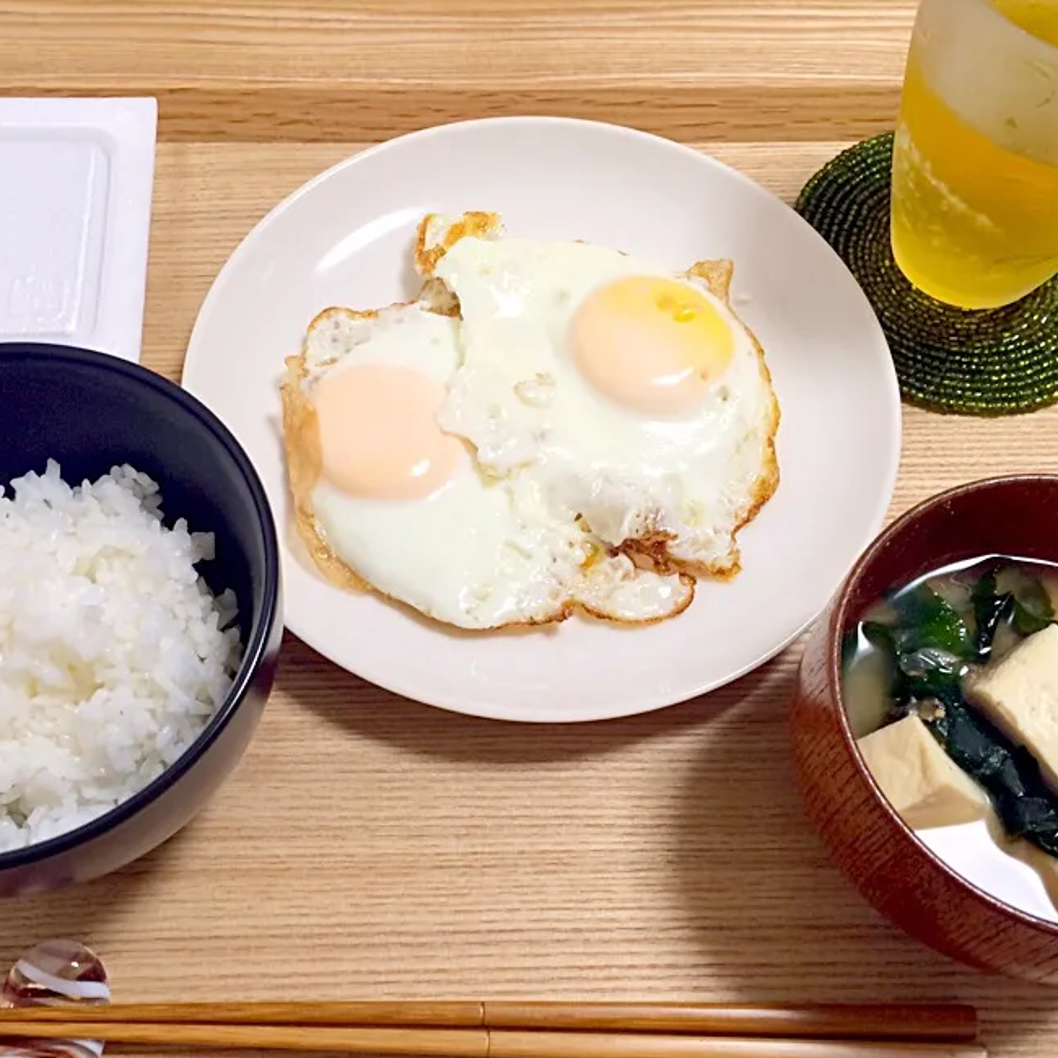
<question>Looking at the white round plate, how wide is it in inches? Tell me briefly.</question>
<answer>In reality, the white round plate is 7.1 in wide.</answer>
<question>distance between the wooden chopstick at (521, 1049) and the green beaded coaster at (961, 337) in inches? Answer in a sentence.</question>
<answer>The 3D distance between the wooden chopstick at (521, 1049) and the green beaded coaster at (961, 337) comes to 9.1 in.</answer>
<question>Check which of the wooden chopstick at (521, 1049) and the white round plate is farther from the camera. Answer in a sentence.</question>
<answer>Measured from the camera, the farther of the wooden chopstick at (521, 1049) and the white round plate is the white round plate.</answer>
